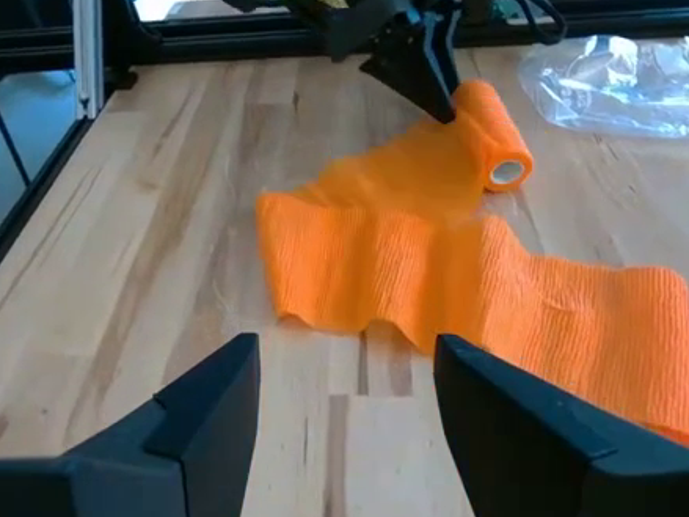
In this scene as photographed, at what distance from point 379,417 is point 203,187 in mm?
226

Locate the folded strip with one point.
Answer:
(482, 299)

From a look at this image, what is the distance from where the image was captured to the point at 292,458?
0.771ft

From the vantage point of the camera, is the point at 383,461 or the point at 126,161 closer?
the point at 383,461

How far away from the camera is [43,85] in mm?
2162

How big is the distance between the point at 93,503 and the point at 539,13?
0.584 m

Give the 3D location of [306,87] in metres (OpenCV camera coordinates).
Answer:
(-0.037, -0.163, 0.487)

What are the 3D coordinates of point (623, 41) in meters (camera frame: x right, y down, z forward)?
(0.259, -0.202, 0.498)

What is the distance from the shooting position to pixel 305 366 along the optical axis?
0.270m

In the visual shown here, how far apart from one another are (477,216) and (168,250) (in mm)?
210

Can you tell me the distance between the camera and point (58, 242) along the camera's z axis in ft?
1.123

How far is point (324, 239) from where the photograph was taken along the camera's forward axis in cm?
33.1

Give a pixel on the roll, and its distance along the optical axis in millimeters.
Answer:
(496, 139), 359 millimeters

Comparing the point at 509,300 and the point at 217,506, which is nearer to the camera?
the point at 217,506

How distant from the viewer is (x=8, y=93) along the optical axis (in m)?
2.130

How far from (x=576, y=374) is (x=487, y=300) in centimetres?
5.6

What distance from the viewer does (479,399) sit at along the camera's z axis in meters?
0.085

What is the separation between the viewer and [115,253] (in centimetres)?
33.4

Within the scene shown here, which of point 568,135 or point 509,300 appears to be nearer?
point 509,300
